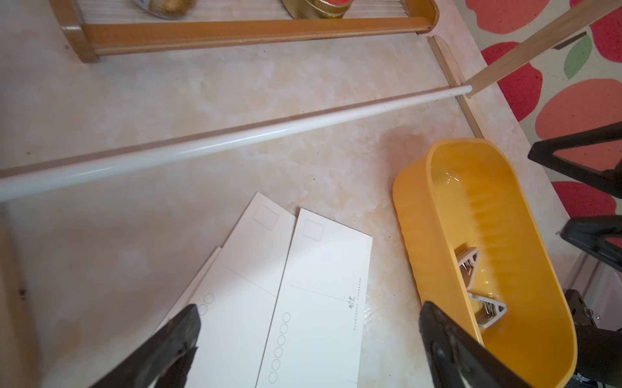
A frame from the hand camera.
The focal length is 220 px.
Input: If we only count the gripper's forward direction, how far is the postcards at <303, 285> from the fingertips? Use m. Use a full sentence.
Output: The axial distance from the jaws to the postcards at <303, 285> is 0.082 metres.
